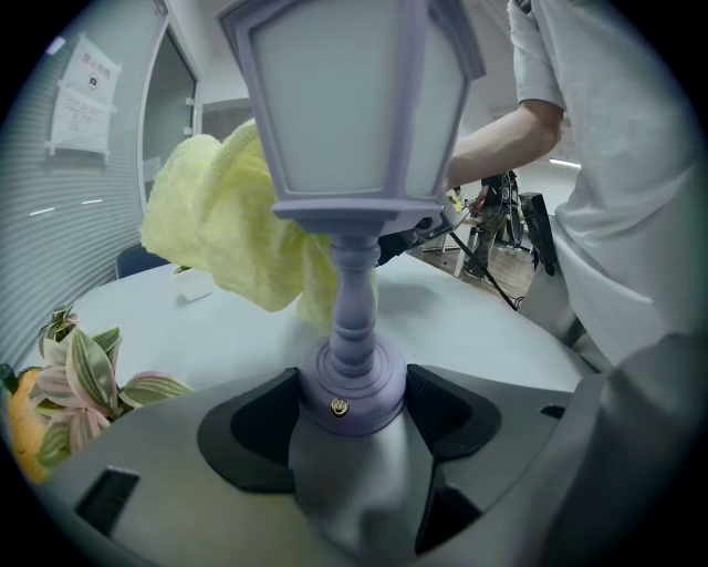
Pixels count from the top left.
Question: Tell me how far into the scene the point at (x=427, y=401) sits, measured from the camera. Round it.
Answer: 0.06 m

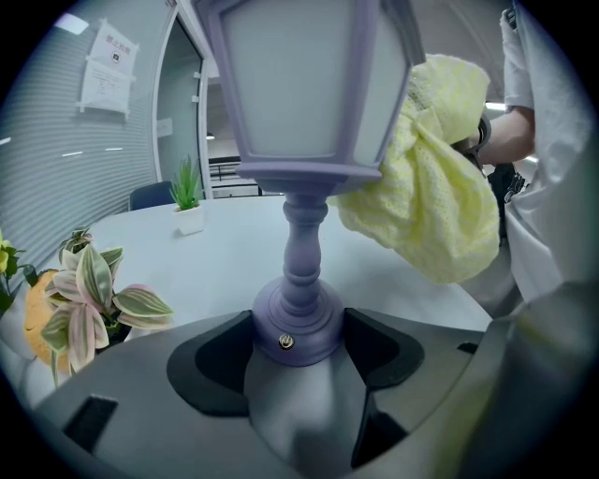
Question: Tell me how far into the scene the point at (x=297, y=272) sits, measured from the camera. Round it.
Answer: 0.06 m

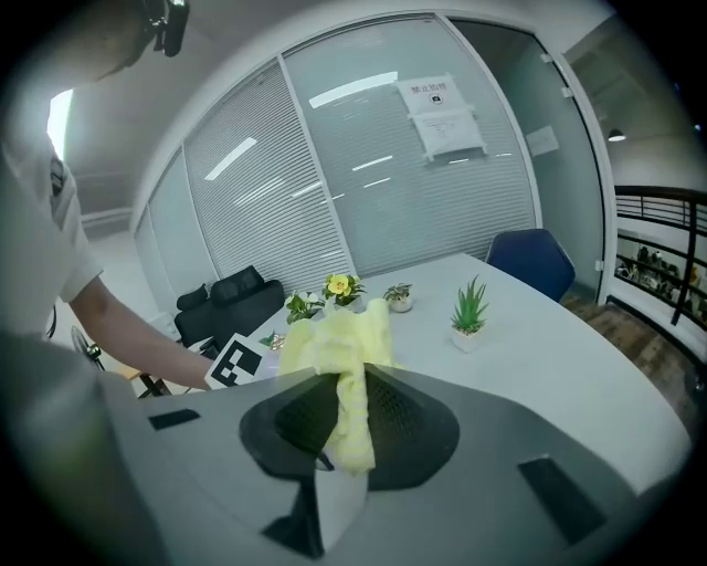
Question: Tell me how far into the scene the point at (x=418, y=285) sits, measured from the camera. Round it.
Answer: 0.59 m

